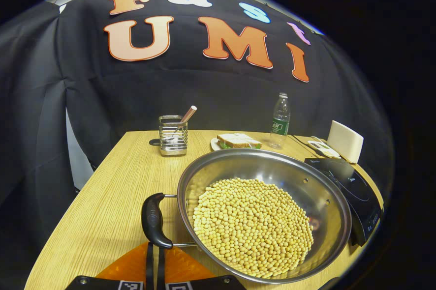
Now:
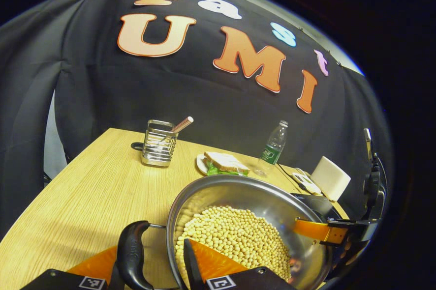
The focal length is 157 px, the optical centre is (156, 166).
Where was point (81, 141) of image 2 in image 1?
[102, 148]
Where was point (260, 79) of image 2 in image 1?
[251, 59]
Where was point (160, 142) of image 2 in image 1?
[173, 134]
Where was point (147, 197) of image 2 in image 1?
[171, 182]
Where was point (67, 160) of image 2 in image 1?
[93, 169]
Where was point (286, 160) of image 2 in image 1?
[299, 130]
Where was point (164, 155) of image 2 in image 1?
[180, 144]
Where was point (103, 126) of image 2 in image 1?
[120, 131]
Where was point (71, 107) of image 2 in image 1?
[85, 120]
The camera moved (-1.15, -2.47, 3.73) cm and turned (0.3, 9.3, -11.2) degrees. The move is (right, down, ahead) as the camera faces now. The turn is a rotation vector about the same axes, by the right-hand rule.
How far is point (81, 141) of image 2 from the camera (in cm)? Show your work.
Same point in image 1: (102, 148)
Lens distortion: too large to triangulate
Depth ≈ 69.6 cm
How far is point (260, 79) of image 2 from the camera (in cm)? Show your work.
Same point in image 1: (251, 59)
Lens distortion: too large to triangulate
Depth ≈ 48.1 cm
